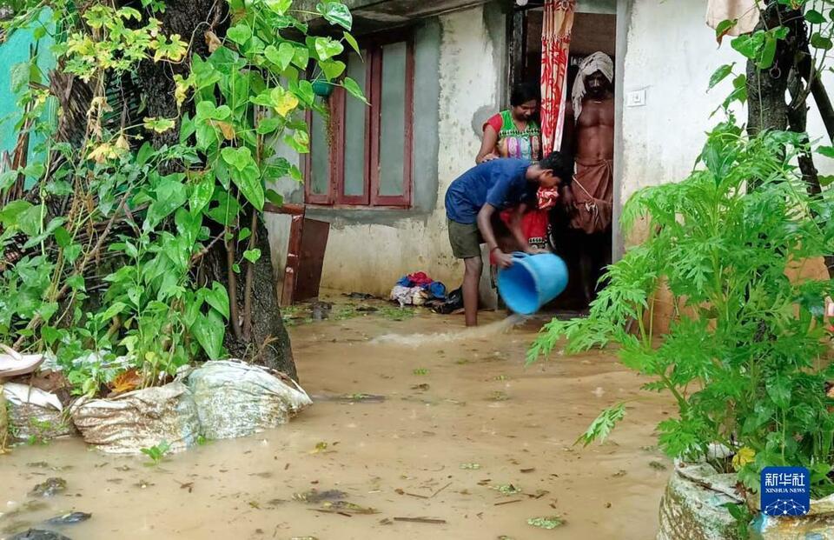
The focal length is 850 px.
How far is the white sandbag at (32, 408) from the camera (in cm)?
329.5
